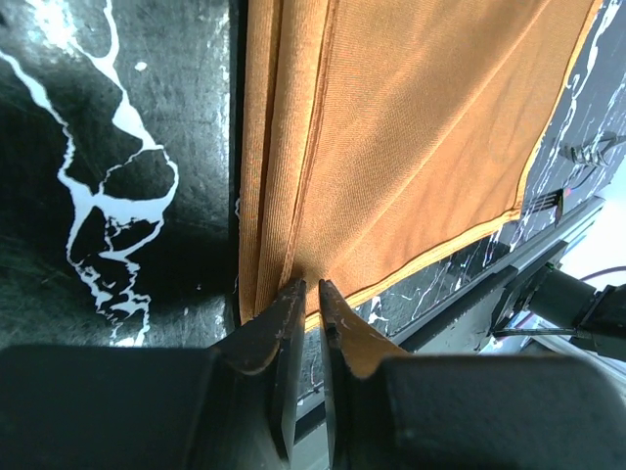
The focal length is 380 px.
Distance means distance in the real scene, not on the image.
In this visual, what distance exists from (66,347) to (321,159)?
0.338 ft

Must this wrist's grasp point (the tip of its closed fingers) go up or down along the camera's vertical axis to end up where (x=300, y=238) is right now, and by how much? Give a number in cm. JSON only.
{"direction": "up", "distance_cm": 1.9}

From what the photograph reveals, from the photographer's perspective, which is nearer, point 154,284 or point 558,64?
point 154,284

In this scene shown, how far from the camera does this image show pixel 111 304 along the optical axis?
0.102 meters

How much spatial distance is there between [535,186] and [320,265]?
26.1cm

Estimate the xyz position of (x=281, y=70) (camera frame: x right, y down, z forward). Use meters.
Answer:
(-0.009, -0.044, 0.098)

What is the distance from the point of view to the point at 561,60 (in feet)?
0.764

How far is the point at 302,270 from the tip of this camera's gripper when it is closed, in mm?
8

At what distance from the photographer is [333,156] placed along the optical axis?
13.0cm

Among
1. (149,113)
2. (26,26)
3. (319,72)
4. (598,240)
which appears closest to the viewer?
(26,26)

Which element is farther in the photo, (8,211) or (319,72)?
(319,72)

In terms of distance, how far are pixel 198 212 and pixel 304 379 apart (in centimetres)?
12.4

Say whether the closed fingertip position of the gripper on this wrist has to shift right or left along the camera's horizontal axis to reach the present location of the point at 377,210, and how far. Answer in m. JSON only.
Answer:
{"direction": "right", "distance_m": 0.028}

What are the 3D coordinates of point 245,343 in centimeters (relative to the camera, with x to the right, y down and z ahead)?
(-1.5, 2.3, 8.3)

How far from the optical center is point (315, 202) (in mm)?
134

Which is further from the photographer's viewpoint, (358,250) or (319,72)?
(358,250)

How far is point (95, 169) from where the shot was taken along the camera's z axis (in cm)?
8.4

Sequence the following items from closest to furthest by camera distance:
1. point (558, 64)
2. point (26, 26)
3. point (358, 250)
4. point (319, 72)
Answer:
point (26, 26) < point (319, 72) < point (358, 250) < point (558, 64)

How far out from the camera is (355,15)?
0.109 m

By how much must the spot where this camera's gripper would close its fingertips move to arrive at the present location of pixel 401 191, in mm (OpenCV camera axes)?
(40, -40, 20)

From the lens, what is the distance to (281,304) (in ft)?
0.374

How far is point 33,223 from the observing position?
8.0cm

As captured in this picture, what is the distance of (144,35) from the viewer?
3.09 inches

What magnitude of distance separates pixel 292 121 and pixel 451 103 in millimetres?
91

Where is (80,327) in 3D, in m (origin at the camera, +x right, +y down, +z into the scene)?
(-0.061, 0.023, 0.099)

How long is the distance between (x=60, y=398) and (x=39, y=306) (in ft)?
0.239

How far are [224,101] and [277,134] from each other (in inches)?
0.65
